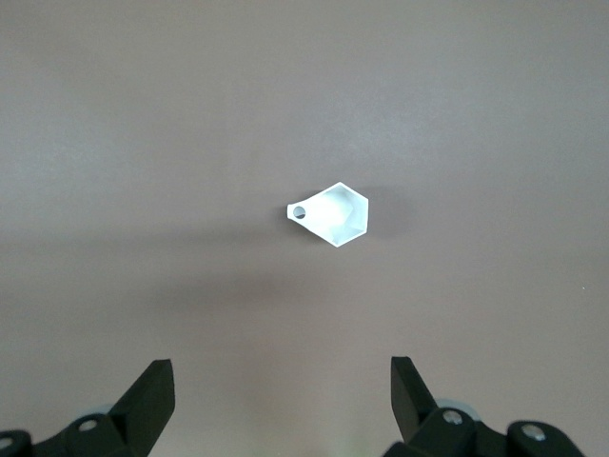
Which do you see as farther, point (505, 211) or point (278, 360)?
point (278, 360)

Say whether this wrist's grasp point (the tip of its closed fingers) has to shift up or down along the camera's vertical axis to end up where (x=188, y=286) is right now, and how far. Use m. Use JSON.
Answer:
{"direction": "down", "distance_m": 0.034}

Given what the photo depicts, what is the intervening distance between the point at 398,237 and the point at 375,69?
0.26 meters

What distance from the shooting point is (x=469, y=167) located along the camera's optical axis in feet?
1.88

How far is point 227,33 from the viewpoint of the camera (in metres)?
0.55

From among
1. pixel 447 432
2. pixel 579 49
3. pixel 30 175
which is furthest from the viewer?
pixel 30 175

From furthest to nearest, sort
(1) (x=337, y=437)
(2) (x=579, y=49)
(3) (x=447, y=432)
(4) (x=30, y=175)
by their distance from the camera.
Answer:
(1) (x=337, y=437), (4) (x=30, y=175), (2) (x=579, y=49), (3) (x=447, y=432)

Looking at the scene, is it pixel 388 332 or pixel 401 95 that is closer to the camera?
pixel 401 95

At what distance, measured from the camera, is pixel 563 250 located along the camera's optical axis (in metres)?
0.59

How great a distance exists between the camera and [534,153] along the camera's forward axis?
565 millimetres

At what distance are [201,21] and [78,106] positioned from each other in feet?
0.77

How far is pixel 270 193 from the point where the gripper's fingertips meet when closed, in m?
0.44

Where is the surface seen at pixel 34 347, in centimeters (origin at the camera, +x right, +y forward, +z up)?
(-48.0, 64.3, -20.7)

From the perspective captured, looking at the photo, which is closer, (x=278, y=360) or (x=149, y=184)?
(x=149, y=184)

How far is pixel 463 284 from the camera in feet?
1.98

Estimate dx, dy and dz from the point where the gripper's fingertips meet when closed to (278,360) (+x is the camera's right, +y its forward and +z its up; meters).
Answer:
(-0.038, 0.470, -0.165)

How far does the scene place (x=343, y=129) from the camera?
1.868 feet

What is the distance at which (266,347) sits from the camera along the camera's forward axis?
63.1 cm

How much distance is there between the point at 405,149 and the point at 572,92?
0.26 meters

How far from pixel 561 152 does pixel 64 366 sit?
904mm

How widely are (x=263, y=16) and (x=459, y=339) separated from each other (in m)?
0.60

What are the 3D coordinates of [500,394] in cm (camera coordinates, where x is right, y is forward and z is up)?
(33.4, 63.1, -28.5)

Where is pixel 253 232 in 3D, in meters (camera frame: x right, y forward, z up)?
(-0.087, 0.601, -0.005)

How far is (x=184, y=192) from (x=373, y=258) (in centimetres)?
32.5

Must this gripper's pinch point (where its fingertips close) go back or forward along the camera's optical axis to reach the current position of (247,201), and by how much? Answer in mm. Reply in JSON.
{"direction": "forward", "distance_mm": 429}

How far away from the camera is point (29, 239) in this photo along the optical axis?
61.3cm

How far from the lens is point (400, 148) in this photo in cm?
57.1
